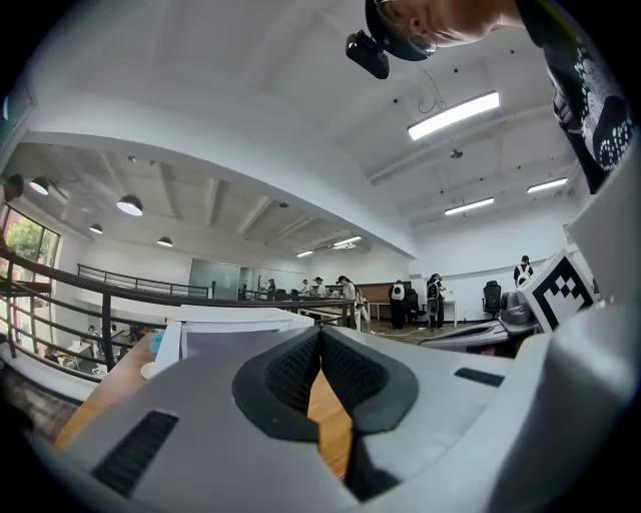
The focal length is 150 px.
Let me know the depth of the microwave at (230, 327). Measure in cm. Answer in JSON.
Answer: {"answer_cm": 35.7}
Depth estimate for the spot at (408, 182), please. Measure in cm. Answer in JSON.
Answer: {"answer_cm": 294.6}
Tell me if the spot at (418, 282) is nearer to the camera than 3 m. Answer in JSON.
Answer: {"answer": false}
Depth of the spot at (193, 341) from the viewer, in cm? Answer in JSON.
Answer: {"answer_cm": 28.6}
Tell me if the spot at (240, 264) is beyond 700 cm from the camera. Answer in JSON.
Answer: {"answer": false}
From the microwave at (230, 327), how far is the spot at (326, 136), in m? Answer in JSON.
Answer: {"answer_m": 2.888}
